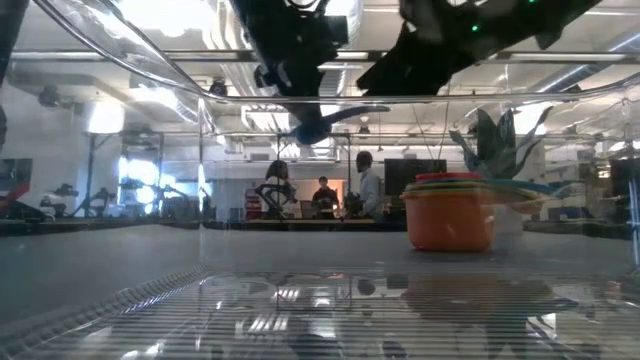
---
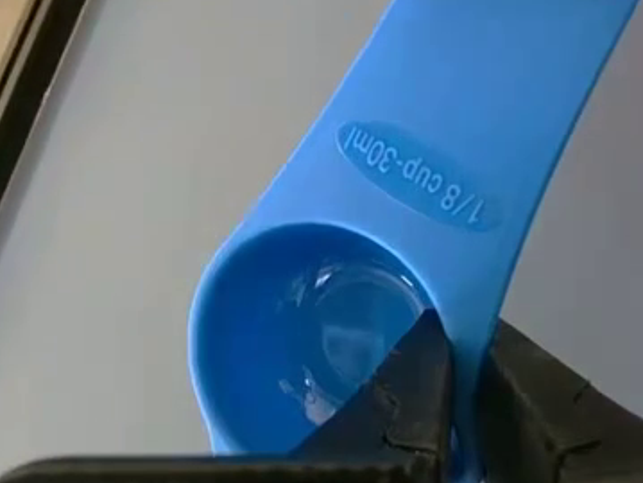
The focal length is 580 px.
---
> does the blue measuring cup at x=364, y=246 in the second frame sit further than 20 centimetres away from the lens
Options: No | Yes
No
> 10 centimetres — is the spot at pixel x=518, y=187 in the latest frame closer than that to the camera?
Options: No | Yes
Yes
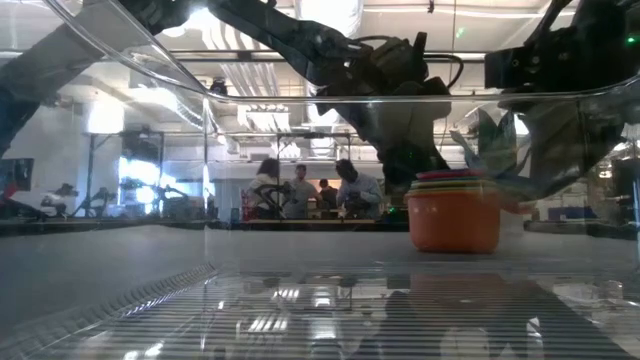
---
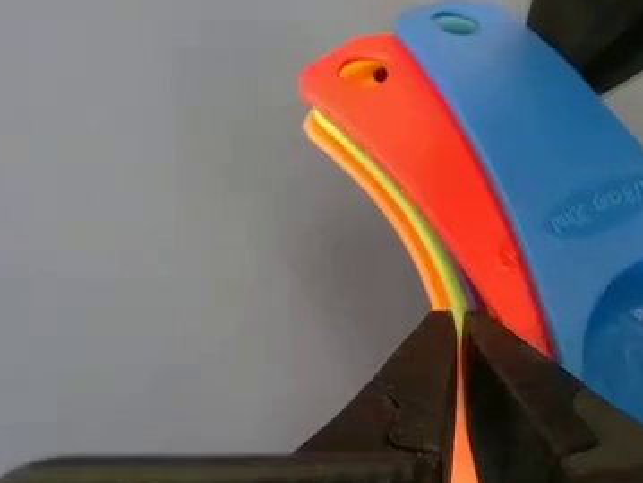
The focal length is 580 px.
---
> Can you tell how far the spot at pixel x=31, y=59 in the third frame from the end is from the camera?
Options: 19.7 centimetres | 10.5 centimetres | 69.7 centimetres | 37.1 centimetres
37.1 centimetres
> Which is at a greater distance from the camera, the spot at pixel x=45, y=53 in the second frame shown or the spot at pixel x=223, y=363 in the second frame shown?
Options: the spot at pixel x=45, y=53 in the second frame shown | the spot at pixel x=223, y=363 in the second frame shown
the spot at pixel x=45, y=53 in the second frame shown
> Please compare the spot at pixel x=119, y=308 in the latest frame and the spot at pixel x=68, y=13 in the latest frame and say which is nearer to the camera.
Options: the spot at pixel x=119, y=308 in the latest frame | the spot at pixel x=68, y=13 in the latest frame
the spot at pixel x=119, y=308 in the latest frame
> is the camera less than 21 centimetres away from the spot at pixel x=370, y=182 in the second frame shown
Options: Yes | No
Yes
